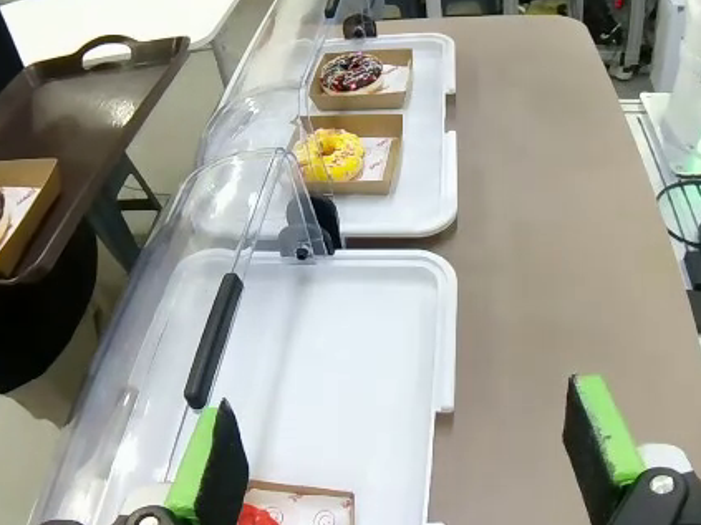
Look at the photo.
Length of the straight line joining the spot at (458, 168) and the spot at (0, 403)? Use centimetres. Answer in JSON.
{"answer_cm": 166.3}
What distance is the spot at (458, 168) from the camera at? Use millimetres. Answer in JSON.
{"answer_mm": 724}
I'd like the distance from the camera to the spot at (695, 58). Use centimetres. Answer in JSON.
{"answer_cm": 79.2}
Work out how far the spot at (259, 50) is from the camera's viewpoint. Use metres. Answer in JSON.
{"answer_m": 0.641}
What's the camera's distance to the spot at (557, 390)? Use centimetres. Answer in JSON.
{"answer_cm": 51.2}
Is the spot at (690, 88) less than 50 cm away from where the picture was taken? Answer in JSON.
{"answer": false}
